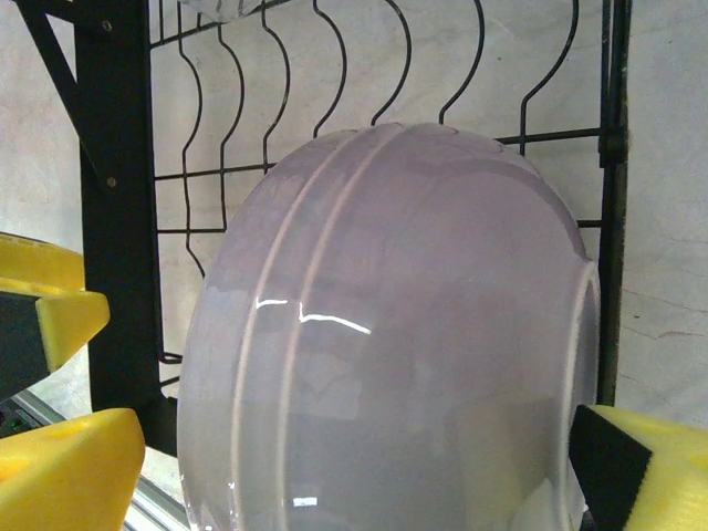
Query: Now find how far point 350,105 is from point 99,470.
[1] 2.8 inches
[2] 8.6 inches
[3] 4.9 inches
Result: 2
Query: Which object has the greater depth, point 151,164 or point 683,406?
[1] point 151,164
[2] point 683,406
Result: 1
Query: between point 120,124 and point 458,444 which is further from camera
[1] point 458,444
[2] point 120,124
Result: 2
